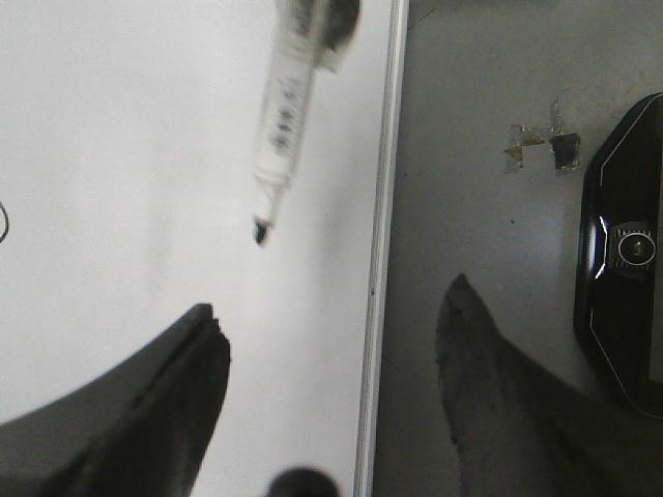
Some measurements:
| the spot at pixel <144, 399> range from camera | 0.07 meters |
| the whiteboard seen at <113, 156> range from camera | 0.29 meters |
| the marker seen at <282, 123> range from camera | 0.16 meters |
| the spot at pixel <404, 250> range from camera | 1.04 meters |
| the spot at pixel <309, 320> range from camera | 0.37 meters |
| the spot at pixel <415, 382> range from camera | 1.02 meters |
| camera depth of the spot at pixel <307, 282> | 0.36 meters |
